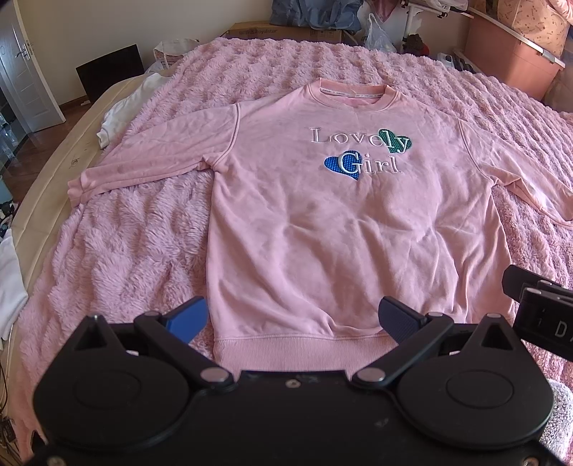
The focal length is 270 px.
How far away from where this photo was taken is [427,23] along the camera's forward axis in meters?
1.19

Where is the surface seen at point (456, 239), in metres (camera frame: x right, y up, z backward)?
(0.274, -0.015, -0.399)

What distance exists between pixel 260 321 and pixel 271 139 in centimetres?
34.4

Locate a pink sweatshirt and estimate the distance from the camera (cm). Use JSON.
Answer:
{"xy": [314, 222], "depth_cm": 42.4}

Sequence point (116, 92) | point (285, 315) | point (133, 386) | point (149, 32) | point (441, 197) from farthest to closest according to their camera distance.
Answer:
point (149, 32), point (116, 92), point (441, 197), point (285, 315), point (133, 386)

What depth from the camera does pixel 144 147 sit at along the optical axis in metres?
0.50

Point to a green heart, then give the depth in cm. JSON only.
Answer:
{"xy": [391, 138], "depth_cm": 51.3}

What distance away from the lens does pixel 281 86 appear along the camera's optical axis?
0.62 m

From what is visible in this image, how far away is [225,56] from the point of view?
0.71 metres

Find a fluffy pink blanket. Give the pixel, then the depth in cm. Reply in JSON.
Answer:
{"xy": [117, 251], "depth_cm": 38.1}

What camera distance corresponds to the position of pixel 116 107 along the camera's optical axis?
2.386ft

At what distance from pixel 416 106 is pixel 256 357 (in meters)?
0.66

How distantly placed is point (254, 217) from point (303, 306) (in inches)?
6.21

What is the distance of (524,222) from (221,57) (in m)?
0.95

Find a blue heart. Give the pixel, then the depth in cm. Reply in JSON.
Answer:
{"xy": [335, 162], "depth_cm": 48.0}

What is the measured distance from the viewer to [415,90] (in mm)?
641

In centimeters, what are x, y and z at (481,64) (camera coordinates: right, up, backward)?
(112.7, 101.7, -108.0)

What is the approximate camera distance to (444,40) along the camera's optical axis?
1260 millimetres

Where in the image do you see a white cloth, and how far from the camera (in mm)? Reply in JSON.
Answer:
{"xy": [122, 111], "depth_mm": 709}

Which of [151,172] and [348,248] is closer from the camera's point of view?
[348,248]

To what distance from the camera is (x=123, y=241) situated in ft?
1.29

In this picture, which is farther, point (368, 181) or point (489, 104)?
point (489, 104)
